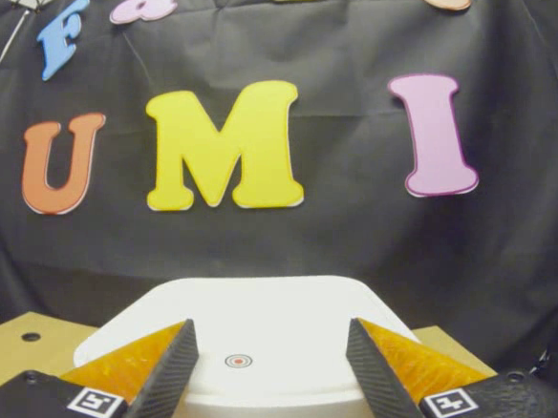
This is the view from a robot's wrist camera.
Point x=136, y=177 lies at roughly 654mm from the camera.
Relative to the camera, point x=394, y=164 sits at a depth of 582mm.
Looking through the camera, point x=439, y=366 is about 93mm away.
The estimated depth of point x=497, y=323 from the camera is 567mm.
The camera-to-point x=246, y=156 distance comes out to 624mm.
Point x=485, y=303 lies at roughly 582mm from the camera.
